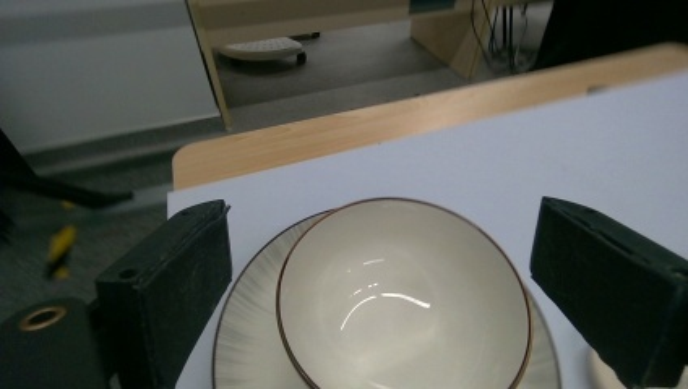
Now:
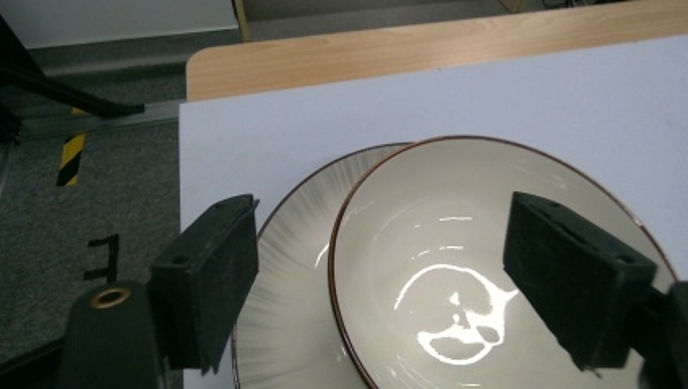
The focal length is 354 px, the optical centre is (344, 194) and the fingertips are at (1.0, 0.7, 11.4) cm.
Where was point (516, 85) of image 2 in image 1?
[442, 150]
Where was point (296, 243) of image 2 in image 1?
[262, 294]
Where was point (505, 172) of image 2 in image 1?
[419, 225]
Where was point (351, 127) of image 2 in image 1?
[308, 198]
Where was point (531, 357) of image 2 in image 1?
[455, 365]
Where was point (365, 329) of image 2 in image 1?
[316, 355]
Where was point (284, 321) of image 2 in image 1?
[255, 357]
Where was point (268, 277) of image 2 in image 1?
[239, 323]
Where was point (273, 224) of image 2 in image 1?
[243, 280]
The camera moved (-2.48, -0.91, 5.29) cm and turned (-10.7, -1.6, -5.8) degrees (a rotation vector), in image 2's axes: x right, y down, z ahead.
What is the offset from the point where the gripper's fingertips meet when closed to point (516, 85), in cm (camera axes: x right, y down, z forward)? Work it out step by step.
Same point in image 1: (442, 150)
Lens distortion: small
Corrected for the turn = (442, 150) rotated by (10.7, 1.6, 5.8) degrees = (464, 91)
Shift in x = 464 - 516 = -52 px
Pixels from centre = 464 - 344 = 120 px
Depth = (focal length × move right - pixels from centre × move ahead) / shift = (354 × (-2.48) - 120 × 5.29) / (-52) = (-877.92 - 634.8) / (-52) = -1512.72 / (-52) = 29.1 cm
Right of the camera ≈ 14.3 cm
Down from the camera ≈ -9.1 cm
From the fingertips = (right, down, depth) - fingertips = (14.3, -9.1, 29.1) - (1.0, 0.7, 11.4) = (13.3, -9.8, 17.7) cm
Would closing now pinch that exact spot? no
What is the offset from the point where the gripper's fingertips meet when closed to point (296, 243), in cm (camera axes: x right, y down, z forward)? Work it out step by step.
Same point in image 1: (262, 294)
Lens distortion: small
Corrected for the turn = (262, 294) rotated by (10.7, 1.6, 5.8) degrees = (269, 217)
Shift in x = 269 - 296 = -27 px
Pixels from centre = 269 - 344 = -75 px
Depth = (focal length × move right - pixels from centre × move ahead) / shift = (354 × (-2.48) - (-75) × 5.29) / (-27) = (-877.92 - (-396.75)) / (-27) = -481.17 / (-27) = 17.8 cm
Right of the camera = (x - centre x) × depth / focal length = (296 - 344) × 17.8 / 354 = -2.4 cm
Down from the camera = (y - centre y) × depth / focal length = (243 - 194) × 17.8 / 354 = 2.5 cm
From the fingertips = (right, down, depth) - fingertips = (-2.4, 2.5, 17.8) - (1.0, 0.7, 11.4) = (-3.4, 1.8, 6.4) cm
Would closing now pinch that exact spot? no
